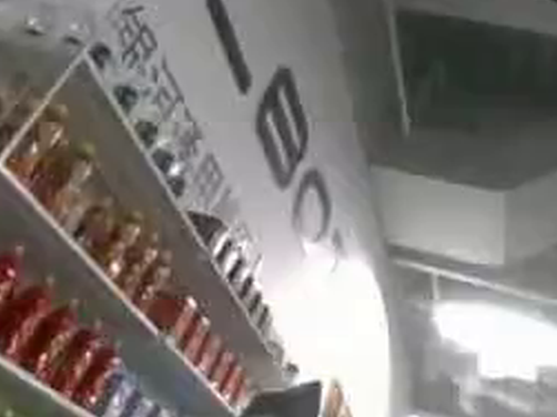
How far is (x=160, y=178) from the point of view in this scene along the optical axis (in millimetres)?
2294

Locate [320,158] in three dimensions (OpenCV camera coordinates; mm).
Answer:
(287, -320, 4781)

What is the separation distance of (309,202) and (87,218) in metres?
2.58

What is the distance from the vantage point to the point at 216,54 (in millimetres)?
3314

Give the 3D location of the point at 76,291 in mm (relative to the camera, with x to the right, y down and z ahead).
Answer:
(-560, 239, 2260)

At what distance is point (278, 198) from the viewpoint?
14.039 feet

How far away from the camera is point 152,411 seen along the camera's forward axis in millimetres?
2993

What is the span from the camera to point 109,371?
8.031ft

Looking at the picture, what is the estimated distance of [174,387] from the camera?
297.3cm

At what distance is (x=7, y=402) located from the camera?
2165 mm

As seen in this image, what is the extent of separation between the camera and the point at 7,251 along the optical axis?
2.00 metres

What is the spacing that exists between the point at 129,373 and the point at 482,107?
357.1 cm

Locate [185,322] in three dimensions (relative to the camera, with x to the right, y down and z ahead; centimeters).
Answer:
(-32.6, 42.0, 281.9)

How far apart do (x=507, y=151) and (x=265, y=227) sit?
1.97 m

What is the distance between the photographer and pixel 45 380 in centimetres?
216.8
